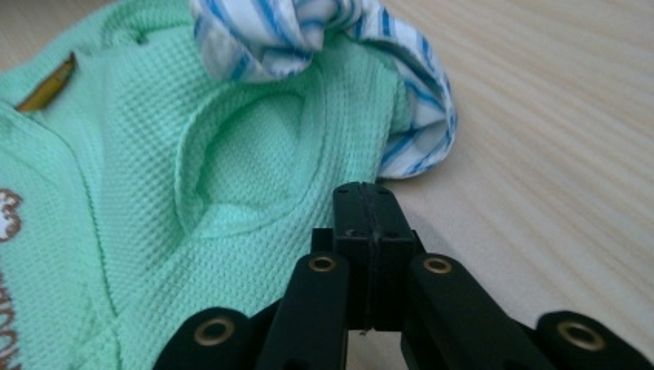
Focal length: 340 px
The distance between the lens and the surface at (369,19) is 0.105 m.
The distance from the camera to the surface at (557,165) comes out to 0.123 m.
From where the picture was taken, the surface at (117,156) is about 0.092 m away.
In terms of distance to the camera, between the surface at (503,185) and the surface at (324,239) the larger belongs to the surface at (503,185).
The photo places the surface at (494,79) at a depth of 0.139 m.
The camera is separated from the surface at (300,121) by 0.107 m.
